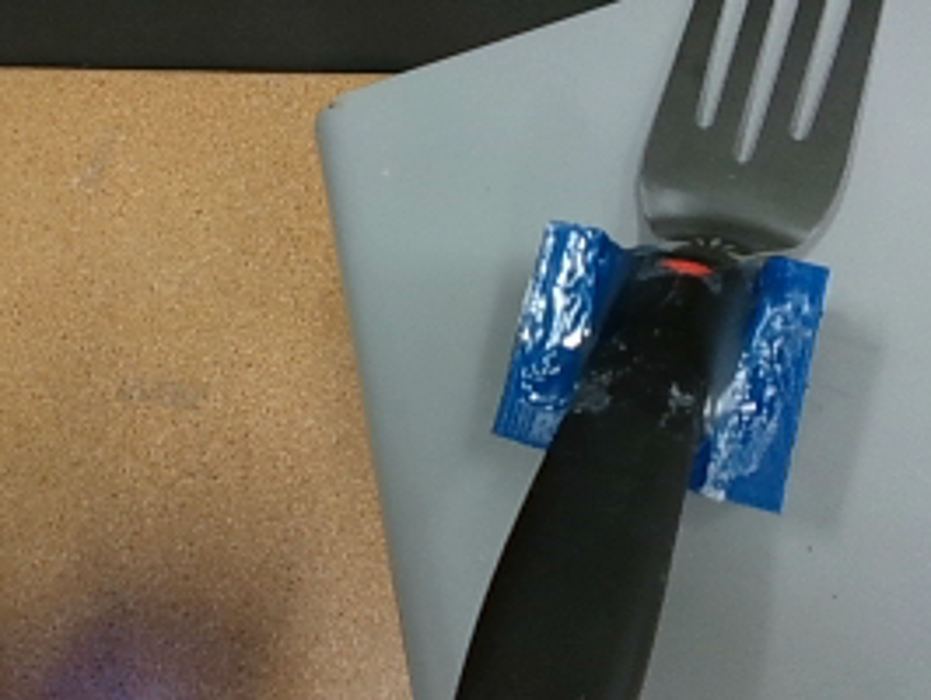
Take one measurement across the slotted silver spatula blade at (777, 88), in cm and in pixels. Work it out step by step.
Physical size: about 4.0 cm
Edge pixels: (675, 66), (859, 106)
Size in pixels = sqrt((859 - 675)^2 + (106 - 66)^2) = 188 px
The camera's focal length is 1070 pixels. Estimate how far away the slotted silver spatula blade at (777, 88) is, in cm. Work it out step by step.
Distance from the camera = focal length * physical size / size in pixels = 1070 * 4.0 / 188 = 22.8 cm
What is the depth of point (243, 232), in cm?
56.8
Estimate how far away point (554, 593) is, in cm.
15.5
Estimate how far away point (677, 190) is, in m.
0.24
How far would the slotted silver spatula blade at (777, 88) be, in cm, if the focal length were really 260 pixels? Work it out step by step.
Distance from the camera = focal length * physical size / size in pixels = 260 * 4.0 / 188 = 5.5 cm
